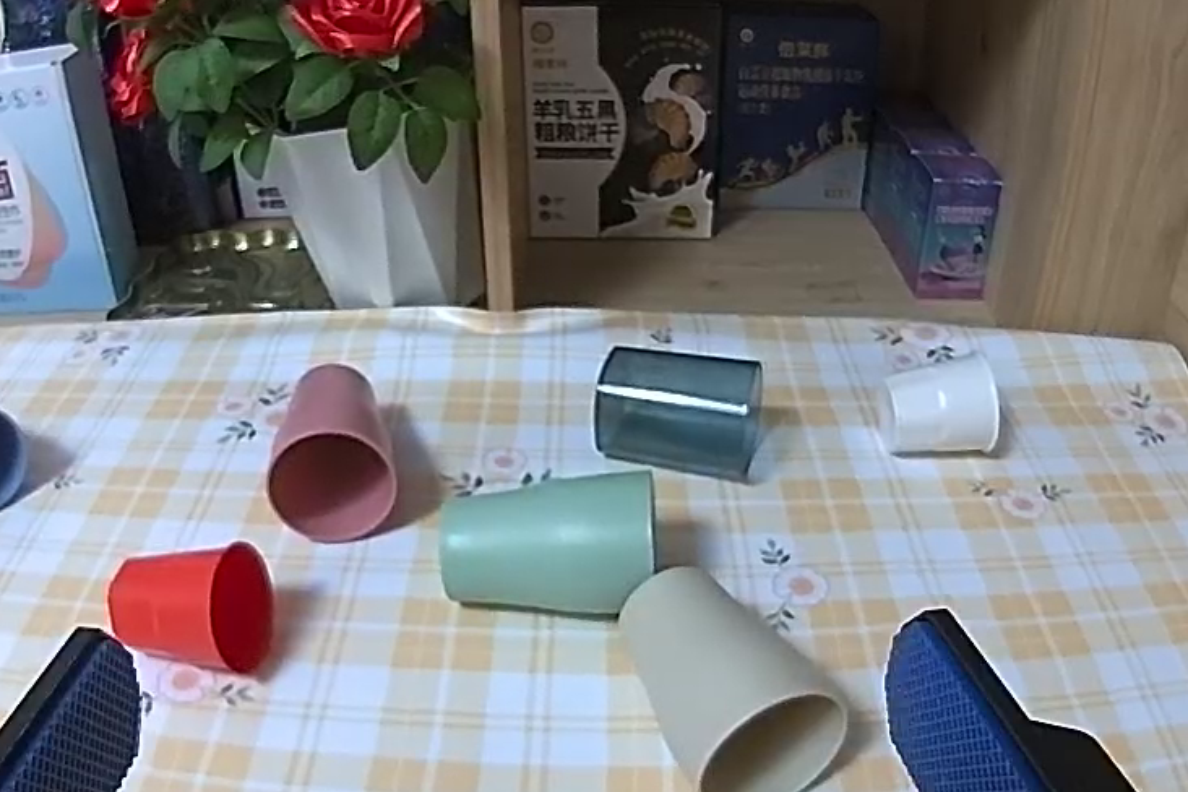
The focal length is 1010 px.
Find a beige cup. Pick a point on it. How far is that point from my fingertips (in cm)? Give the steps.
Where the fingertips would meet: at (510, 651), depth ≈ 12.9 cm
Beige cup: at (740, 713), depth ≈ 36.7 cm
Ahead = object depth - fingertip depth = 36.7 - 12.9 = 23.8 cm
Right of the fingertips ≈ 9.1 cm
Down from the fingertips ≈ 9.5 cm
Straight-line distance = √(ahead² + right² + down²) = √(23.8² + 9.1² + 9.5²) = 27.2 cm
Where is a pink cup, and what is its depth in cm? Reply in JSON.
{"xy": [335, 486], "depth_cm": 58.9}
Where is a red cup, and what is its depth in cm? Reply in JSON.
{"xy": [208, 611], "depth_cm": 44.2}
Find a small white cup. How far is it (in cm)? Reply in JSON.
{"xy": [938, 404], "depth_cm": 57.6}
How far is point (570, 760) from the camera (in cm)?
42.9
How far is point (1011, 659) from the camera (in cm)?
45.7
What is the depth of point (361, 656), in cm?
48.7
